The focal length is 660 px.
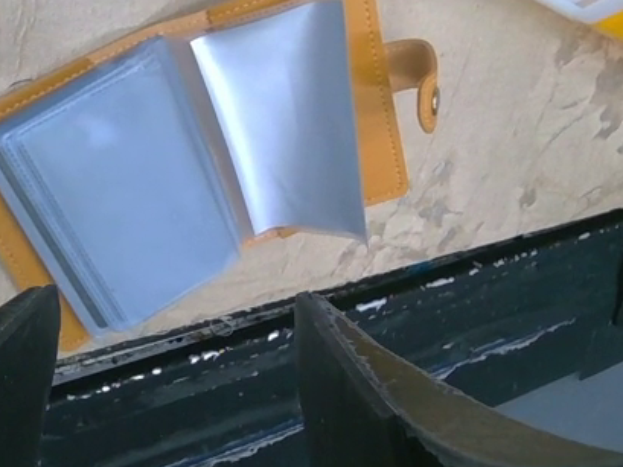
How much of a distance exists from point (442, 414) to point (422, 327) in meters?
0.295

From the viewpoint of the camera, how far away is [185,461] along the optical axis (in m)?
0.314

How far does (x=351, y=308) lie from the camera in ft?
1.099

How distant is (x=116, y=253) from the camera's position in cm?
22.8

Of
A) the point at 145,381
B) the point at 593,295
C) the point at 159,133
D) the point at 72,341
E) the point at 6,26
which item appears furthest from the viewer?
the point at 593,295

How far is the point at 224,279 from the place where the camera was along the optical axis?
0.934ft

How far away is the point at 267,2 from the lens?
0.714 feet

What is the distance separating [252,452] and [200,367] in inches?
2.58

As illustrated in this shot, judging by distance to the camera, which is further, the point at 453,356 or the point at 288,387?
the point at 453,356

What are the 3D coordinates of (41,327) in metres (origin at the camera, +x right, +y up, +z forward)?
(-0.053, -0.019, 0.123)

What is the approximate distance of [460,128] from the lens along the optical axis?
32.4 cm

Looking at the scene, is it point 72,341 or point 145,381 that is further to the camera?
point 145,381

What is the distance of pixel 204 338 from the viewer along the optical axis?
0.292 metres

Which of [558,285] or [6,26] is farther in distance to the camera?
[558,285]

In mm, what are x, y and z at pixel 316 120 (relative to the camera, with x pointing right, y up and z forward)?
(1, 40, 236)

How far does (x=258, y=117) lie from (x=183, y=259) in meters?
0.060

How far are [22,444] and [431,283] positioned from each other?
0.275 m

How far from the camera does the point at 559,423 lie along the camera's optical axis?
514mm

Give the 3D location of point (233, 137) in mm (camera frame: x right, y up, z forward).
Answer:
(-29, 35, 237)

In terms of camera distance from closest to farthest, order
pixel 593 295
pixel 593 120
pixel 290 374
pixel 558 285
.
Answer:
pixel 290 374 → pixel 593 120 → pixel 558 285 → pixel 593 295

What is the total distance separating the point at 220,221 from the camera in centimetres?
24.8

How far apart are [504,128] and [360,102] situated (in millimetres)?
118

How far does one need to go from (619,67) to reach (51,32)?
302 mm
